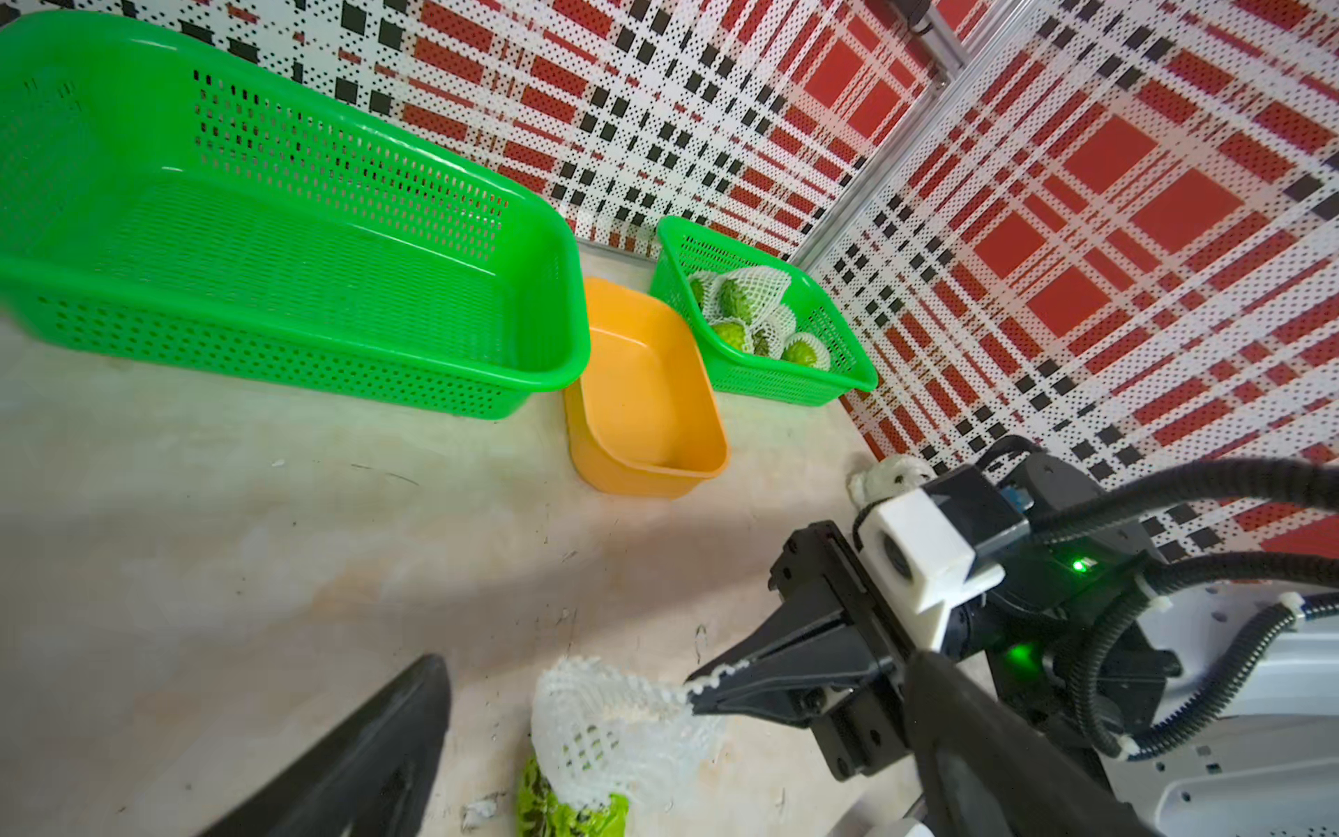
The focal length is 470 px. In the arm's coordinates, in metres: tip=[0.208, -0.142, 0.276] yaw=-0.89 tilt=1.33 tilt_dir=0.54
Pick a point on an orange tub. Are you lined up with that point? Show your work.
Orange tub: pixel (644, 420)
Where the gripper would land if it went straight down: below the picture
Offset right in the picture: about 0.103 m
Offset up in the picture: about 0.353 m
Picture right, in the arm's axes = (cos(yaw), sin(yaw)) = (cos(-0.89), sin(-0.89)) = (0.629, -0.777)
Picture up, in the arm's axes = (-sin(yaw), cos(yaw)) = (0.777, 0.629)
Move = offset right * picture right + offset up * picture up = 0.103 * (0.629, -0.777) + 0.353 * (0.777, 0.629) = (0.339, 0.142) m
Target = tip + move = (0.208, -0.142) + (0.339, 0.142) = (0.547, 0.000) m
Distance to move = sqrt(0.339^2 + 0.142^2) = 0.368 m
Lined up (within 0.02 m)? 0.368 >= 0.02, so no
